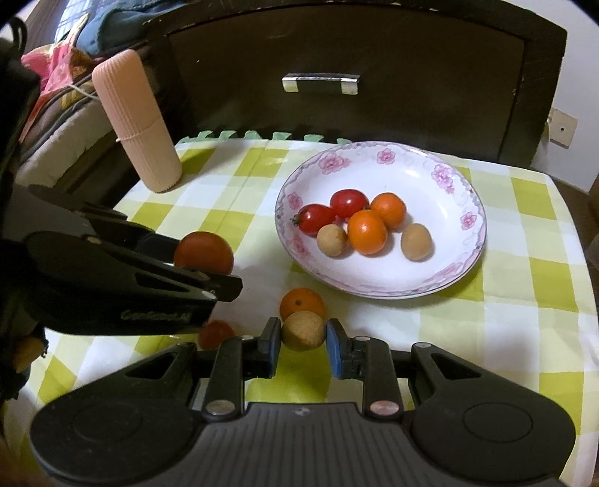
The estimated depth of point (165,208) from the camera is 30.8 cm.
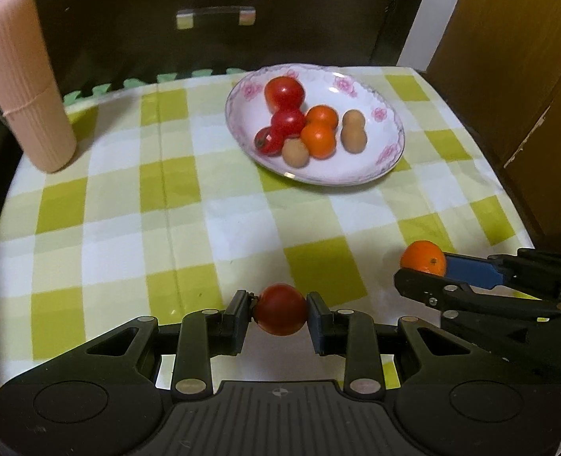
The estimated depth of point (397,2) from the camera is 29.1 cm.
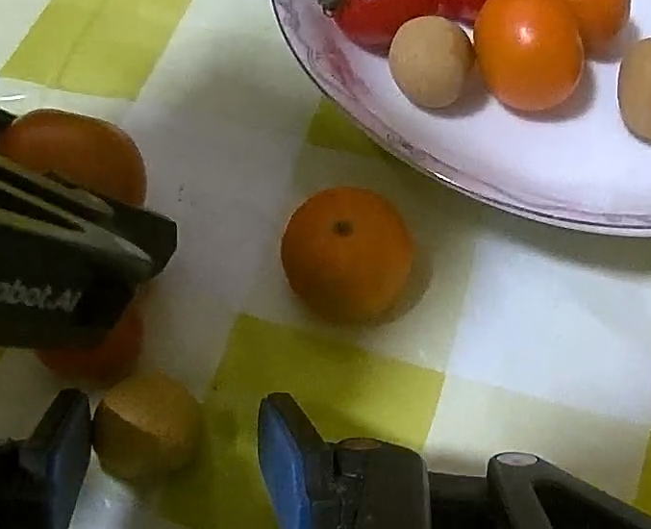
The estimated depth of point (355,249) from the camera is 16.8 cm.
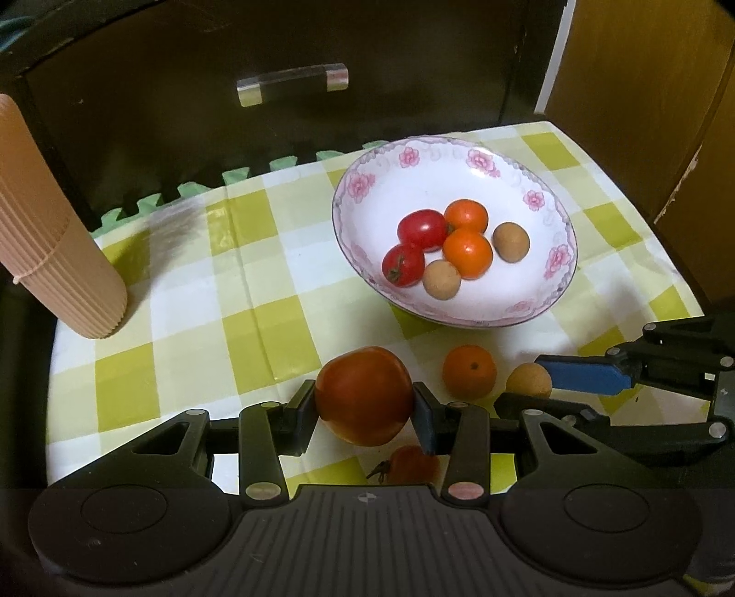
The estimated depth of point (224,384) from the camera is 19.8 cm.
